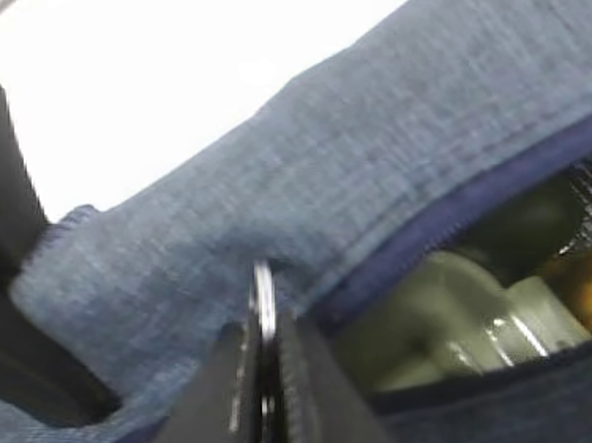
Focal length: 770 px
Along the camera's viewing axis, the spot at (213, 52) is 40.4 cm out.
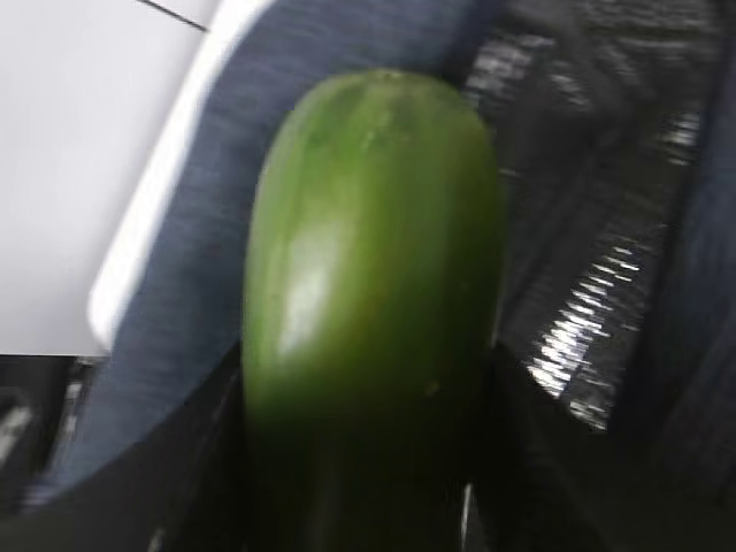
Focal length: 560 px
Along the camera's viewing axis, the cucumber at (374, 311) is 8.0 cm out.
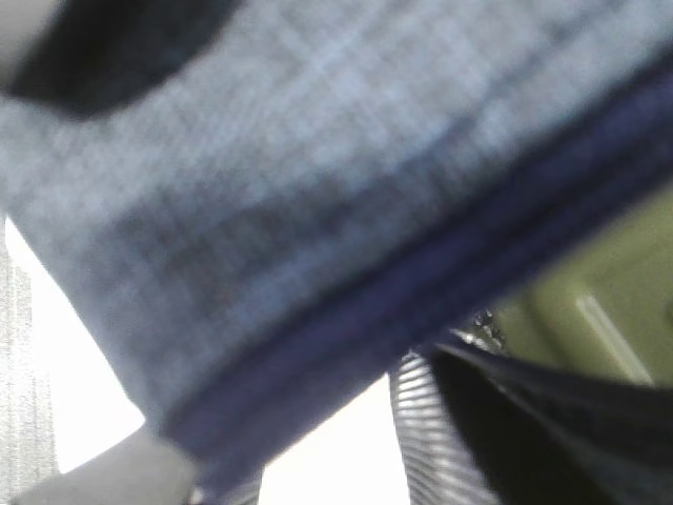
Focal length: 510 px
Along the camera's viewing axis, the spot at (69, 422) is 24.0 cm out.
